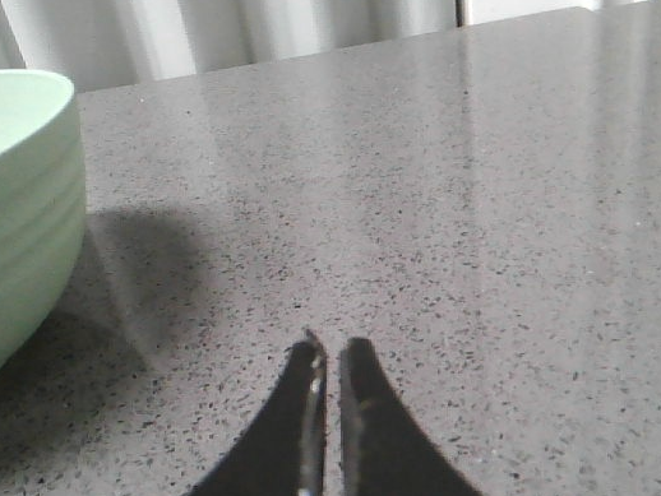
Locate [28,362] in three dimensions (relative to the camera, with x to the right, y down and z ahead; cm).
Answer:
(-12.0, 4.6, 25.3)

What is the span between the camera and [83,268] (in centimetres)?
31.4

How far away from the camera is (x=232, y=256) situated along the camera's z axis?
0.990ft

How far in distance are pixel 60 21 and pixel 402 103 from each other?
1.252 ft

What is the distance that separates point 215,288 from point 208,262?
0.025 meters

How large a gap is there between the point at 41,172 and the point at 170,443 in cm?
9.6

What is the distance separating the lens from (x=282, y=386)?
3.71 inches

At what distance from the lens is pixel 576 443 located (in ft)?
0.597

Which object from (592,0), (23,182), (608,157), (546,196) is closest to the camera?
(23,182)

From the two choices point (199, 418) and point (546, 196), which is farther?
point (546, 196)

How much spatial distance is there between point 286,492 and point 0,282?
0.159 meters

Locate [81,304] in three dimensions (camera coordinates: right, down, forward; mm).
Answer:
(-113, 25, 286)

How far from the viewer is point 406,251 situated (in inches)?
11.07

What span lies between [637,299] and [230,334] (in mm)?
153

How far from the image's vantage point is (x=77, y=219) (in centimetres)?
23.6

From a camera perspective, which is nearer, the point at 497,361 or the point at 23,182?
the point at 23,182

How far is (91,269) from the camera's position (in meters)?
0.311

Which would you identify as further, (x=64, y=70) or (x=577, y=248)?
(x=64, y=70)

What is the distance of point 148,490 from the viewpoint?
191 millimetres

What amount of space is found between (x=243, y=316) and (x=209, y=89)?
1.183 ft

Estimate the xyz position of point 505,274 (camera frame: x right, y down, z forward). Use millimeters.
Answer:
(71, 11, 255)

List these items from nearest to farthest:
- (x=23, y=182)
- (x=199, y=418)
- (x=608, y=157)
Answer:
(x=23, y=182), (x=199, y=418), (x=608, y=157)

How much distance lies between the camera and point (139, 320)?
0.875 ft
